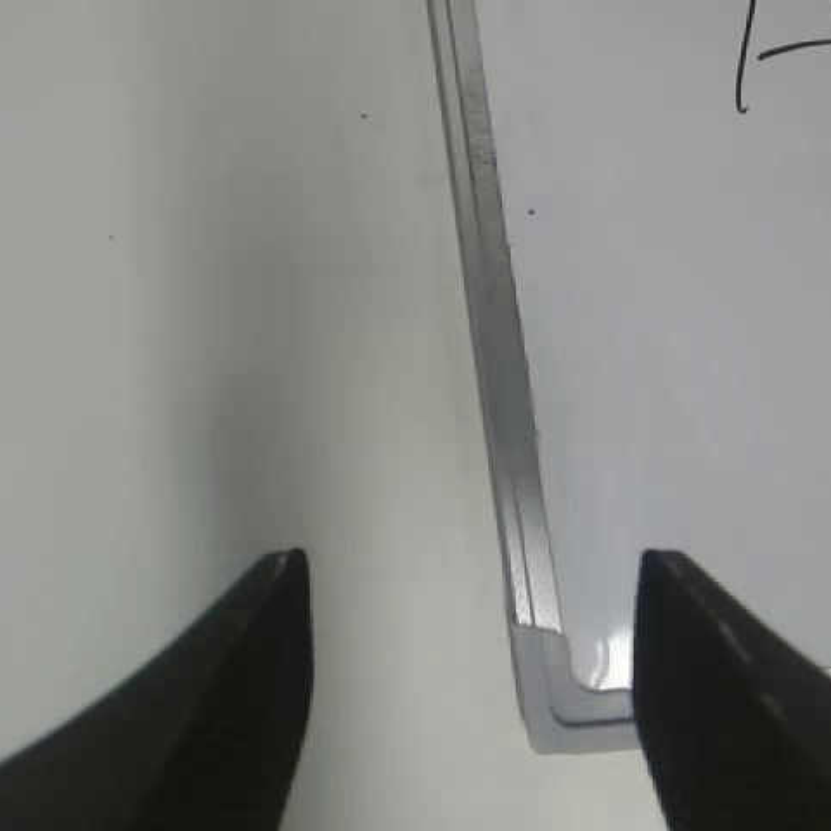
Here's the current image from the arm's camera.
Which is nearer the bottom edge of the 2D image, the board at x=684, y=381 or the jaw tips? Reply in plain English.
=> The jaw tips are nearer the bottom of the 2D image than the board at x=684, y=381.
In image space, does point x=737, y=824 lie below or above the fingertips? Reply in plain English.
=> In the 2D image, point x=737, y=824 is below the fingertips.
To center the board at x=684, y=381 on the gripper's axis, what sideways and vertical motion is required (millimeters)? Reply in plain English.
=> The in-plane displacement from the gripper axis to the board at x=684, y=381 amounts to 90 mm right and 40 mm down.
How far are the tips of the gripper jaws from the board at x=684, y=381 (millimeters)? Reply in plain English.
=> The straight-line distance between the gripper tips and the board at x=684, y=381 is 232 mm.
